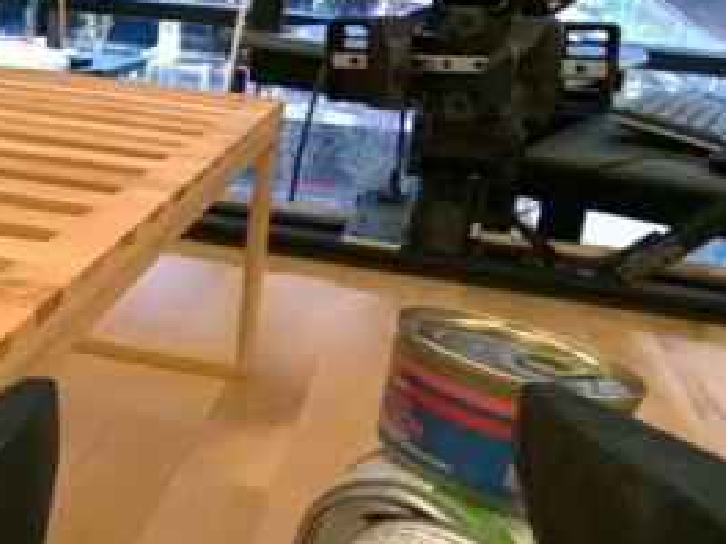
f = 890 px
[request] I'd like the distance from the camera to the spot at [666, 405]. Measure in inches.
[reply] Estimated at 24 inches.
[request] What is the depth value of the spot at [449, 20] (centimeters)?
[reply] It's 59 centimeters away.
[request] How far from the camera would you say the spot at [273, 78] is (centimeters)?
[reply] Maybe 115 centimeters.
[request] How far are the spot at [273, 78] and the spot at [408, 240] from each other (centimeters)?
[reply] The distance is about 46 centimeters.
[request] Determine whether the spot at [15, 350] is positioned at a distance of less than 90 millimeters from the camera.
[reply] No
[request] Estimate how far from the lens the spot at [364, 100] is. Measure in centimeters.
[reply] It's roughly 61 centimeters from the lens.
